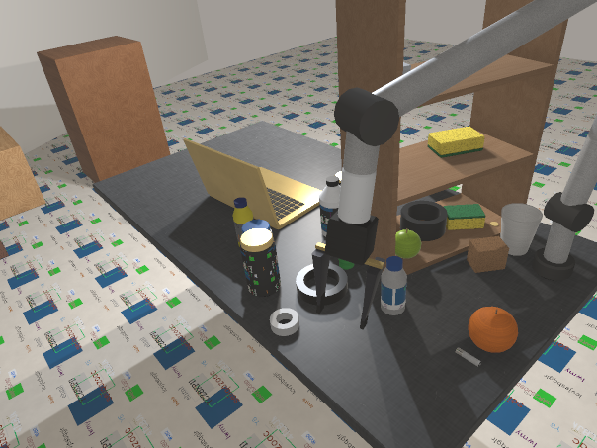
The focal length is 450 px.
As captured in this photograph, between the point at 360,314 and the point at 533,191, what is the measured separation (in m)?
2.142

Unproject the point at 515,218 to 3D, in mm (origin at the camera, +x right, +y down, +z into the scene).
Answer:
(487, -13, 1011)

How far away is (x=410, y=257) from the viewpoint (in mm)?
982

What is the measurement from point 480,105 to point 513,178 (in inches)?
7.38

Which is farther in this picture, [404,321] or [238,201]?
[238,201]

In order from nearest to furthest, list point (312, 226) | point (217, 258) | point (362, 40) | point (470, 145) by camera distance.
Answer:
point (362, 40)
point (470, 145)
point (217, 258)
point (312, 226)

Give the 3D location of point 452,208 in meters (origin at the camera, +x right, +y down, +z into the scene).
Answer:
(0.371, -0.038, 1.087)

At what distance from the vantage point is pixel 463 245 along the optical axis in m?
1.022

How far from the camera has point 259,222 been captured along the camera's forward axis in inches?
39.61

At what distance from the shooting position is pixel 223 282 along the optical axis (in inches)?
39.55

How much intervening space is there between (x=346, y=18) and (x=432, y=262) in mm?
532

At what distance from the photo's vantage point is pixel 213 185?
4.185 ft

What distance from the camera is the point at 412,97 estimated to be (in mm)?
553

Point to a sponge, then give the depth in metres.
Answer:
(456, 141), 0.973 metres

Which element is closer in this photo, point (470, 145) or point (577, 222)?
point (577, 222)

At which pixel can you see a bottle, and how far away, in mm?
(393, 287), 838 mm

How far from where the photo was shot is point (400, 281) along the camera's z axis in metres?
0.833

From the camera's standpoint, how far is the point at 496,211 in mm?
1114

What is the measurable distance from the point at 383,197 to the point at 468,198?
1.388 feet
